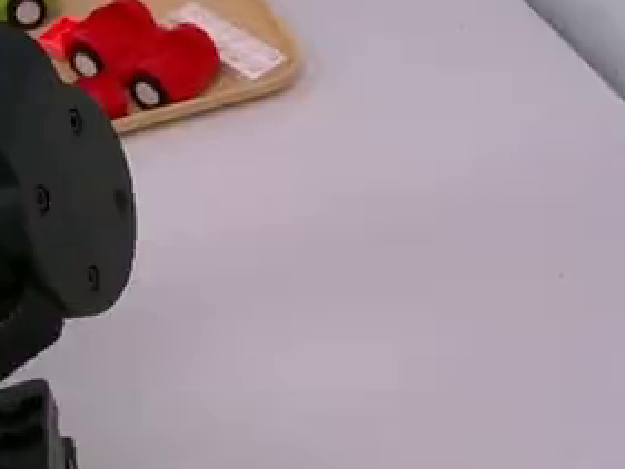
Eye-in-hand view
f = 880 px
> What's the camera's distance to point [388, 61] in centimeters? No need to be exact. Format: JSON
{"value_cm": 61}
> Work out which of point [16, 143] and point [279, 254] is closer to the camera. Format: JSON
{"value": "point [16, 143]"}
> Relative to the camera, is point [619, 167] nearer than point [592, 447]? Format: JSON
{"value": false}
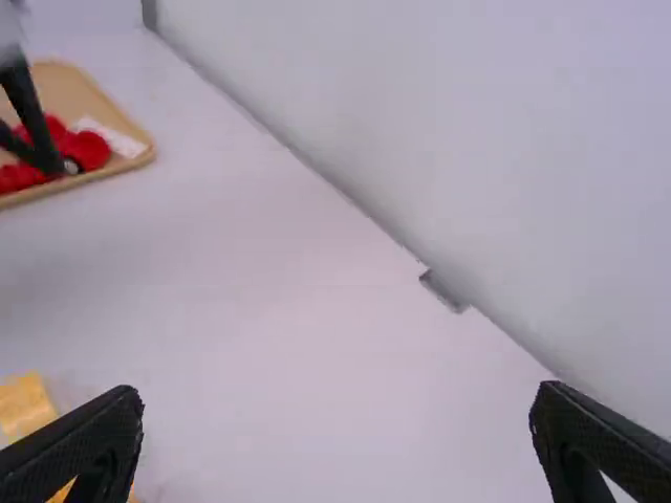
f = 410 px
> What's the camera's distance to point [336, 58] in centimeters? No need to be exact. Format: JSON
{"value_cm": 54}
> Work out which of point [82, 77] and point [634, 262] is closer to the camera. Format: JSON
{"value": "point [634, 262]"}
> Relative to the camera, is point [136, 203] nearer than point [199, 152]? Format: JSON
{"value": true}
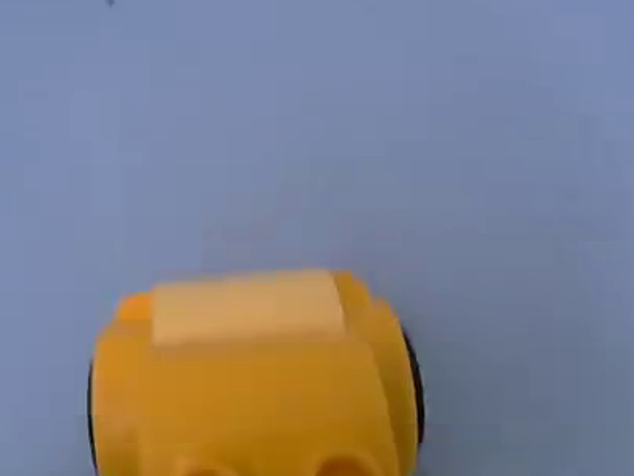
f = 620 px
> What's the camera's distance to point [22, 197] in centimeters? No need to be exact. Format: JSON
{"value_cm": 15}
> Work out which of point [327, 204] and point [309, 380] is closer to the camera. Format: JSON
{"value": "point [309, 380]"}
